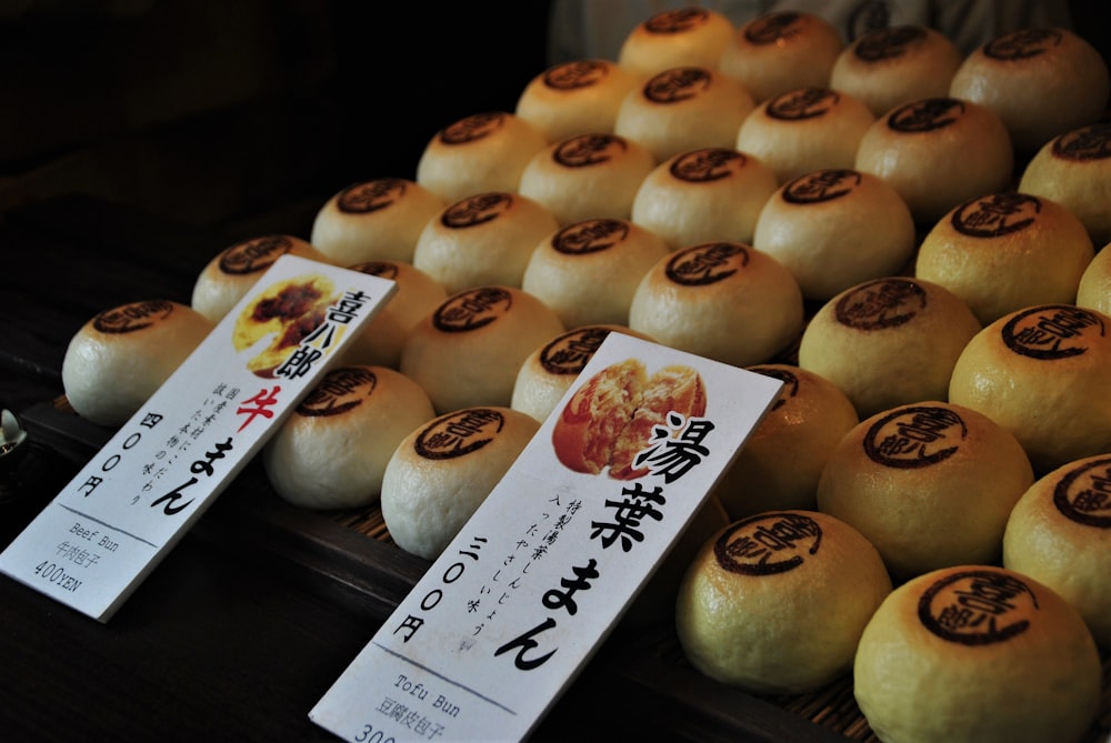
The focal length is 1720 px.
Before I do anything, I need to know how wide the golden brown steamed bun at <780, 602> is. 9.3 centimeters wide.
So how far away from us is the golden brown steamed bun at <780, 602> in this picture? Around 73.3 centimeters.
